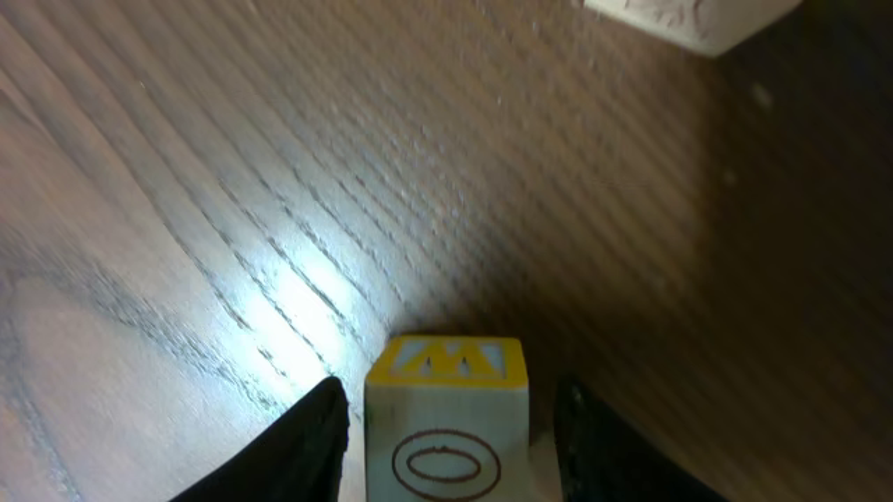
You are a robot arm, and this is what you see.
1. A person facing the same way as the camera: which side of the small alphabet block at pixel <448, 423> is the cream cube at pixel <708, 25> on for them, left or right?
right
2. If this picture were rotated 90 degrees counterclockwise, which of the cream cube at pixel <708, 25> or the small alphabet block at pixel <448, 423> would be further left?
the cream cube
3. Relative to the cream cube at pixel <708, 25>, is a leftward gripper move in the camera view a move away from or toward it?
away from
